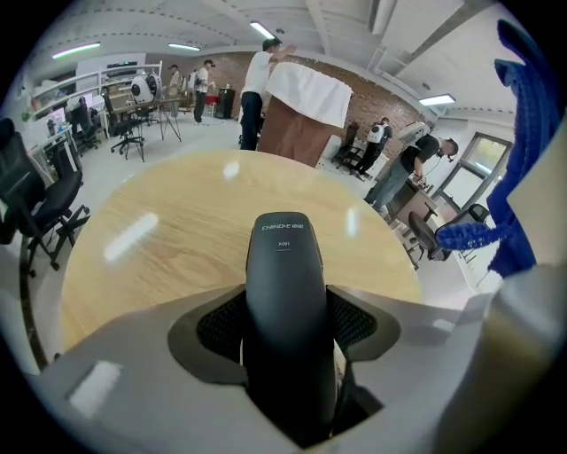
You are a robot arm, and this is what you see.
Is the black phone handset at (286, 285) at less than 7.4 centimetres from the camera?
No
From the black phone handset at (286, 285), how far is the spot at pixel (228, 160)? In cm, please. Round it. Digits only.
29
Need to know the nearer one: the spot at pixel (228, 160) or the spot at pixel (384, 113).
spot at pixel (228, 160)
What's the length of the vector from the spot at pixel (315, 295) to the spot at pixel (174, 208)? In cm, please. Round it. Digits only.
20
Check whether the spot at pixel (315, 295) lies at a greater depth than the spot at pixel (174, 208).
No
